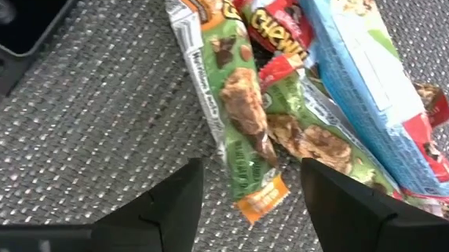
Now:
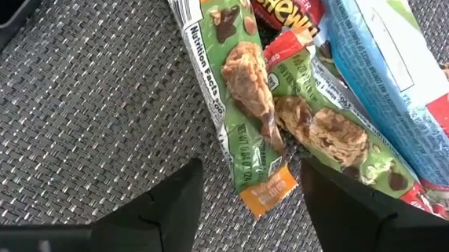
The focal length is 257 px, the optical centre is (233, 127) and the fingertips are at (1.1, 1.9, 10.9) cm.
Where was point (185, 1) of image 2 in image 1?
[188, 29]
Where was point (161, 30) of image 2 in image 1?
[165, 52]
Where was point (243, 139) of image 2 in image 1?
[239, 155]
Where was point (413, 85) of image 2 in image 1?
[391, 106]
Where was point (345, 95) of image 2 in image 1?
[333, 111]
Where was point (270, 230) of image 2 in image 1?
[264, 233]
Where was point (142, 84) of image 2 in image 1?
[149, 102]
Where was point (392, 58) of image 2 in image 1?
[372, 82]
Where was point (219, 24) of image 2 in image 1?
[218, 51]
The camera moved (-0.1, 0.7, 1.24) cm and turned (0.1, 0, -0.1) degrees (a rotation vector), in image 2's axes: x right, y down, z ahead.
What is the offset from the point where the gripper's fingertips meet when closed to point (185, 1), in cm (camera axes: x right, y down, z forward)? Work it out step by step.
Match in image 1: (188, 29)
Lens distortion: small
Corrected for the turn = (188, 29) rotated by (-0.1, 0, 0.1) degrees = (188, 29)
Disparity in y = 29 - 1 = 28 px
Pixels from centre = 29 - 127 = -98 px
Depth = (focal length * move down - pixels from centre * move ahead) / disparity = (257 * 0.7 - (-98) * 1.24) / 28 = (179.9 - (-121.52)) / 28 = 301.42 / 28 = 10.8 cm
Right of the camera = (x - centre x) * depth / focal length = (185 - 233) * 10.8 / 257 = -2.0 cm
Down from the camera = (y - centre y) * depth / focal length = (1 - 127) * 10.8 / 257 = -5.3 cm
From the fingertips = (right, down, depth) - fingertips = (-2.0, -5.3, 10.8) - (1.1, 1.9, 10.9) = (-3.1, -7.2, -0.1) cm
Between the fingers? no
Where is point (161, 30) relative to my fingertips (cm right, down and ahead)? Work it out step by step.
Match in image 1: (165, 52)
Lens distortion: small
Corrected for the turn = (165, 52) rotated by (-0.1, 0, 0.1) degrees = (165, 52)
Disparity in y = 52 - 30 = 22 px
Pixels from centre = 52 - 127 = -75 px
Depth = (focal length * move down - pixels from centre * move ahead) / disparity = (257 * 0.7 - (-75) * 1.24) / 22 = (179.9 - (-93)) / 22 = 272.9 / 22 = 12.4 cm
Right of the camera = (x - centre x) * depth / focal length = (161 - 233) * 12.4 / 257 = -3.5 cm
Down from the camera = (y - centre y) * depth / focal length = (30 - 127) * 12.4 / 257 = -4.7 cm
From the fingertips = (right, down, depth) - fingertips = (-3.5, -4.7, 12.4) - (1.1, 1.9, 10.9) = (-4.6, -6.6, 1.5) cm
Between the fingers? no
